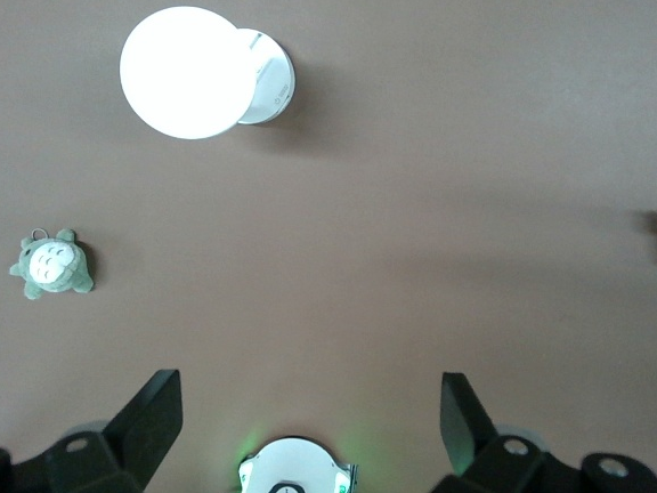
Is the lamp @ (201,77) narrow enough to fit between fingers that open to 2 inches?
No
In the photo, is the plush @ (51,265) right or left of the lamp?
left
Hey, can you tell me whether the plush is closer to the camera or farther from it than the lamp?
farther
